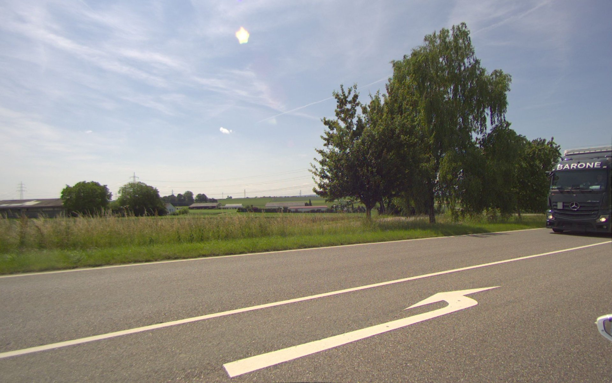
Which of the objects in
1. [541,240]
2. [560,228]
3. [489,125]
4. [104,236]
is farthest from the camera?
[489,125]

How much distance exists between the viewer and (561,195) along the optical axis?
15.0 metres

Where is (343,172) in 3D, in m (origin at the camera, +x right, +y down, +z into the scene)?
(1.92, -1.09, 17.00)

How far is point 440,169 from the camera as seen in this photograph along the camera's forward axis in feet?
70.7

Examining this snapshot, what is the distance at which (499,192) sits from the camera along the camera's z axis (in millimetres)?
22709

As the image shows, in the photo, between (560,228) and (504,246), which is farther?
(560,228)

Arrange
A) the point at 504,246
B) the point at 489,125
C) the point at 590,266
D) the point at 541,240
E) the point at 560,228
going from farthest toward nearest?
the point at 489,125 > the point at 560,228 > the point at 541,240 > the point at 504,246 > the point at 590,266

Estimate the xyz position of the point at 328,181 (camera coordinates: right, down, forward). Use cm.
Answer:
(106, -62, 1646)

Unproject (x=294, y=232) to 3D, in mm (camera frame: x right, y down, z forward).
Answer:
(-512, 1368, 11633)

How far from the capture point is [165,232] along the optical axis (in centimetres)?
962

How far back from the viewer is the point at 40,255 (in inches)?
266

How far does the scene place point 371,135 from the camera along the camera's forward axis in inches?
641

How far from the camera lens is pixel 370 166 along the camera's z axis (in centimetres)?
1839

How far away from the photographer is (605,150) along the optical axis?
15.8m

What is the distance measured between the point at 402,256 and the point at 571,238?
8.44 m

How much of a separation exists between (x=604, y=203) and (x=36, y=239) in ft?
67.9

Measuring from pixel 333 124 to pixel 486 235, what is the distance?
10.8 m

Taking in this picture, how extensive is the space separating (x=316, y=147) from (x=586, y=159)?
13176 mm

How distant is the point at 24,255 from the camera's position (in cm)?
669

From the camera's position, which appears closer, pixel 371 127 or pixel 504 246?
pixel 504 246

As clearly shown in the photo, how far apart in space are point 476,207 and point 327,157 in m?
13.1

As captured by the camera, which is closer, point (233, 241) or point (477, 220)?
point (233, 241)

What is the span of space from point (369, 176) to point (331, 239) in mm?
6595
